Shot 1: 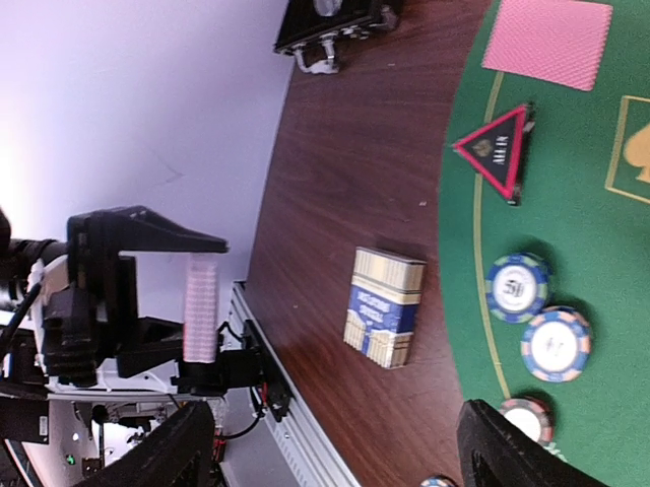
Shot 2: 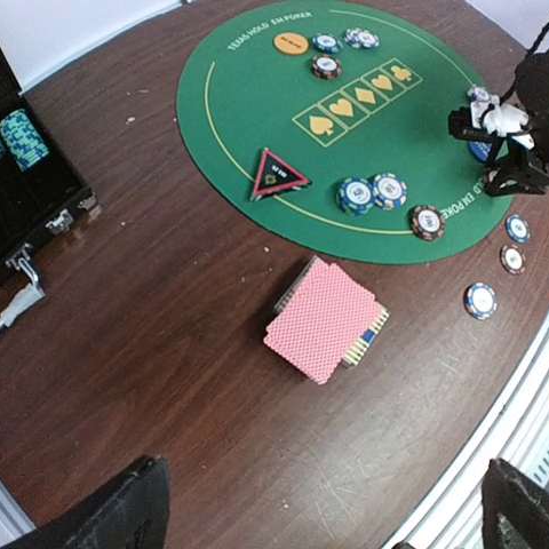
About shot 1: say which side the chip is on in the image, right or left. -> Right.
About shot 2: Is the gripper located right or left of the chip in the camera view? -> Left.
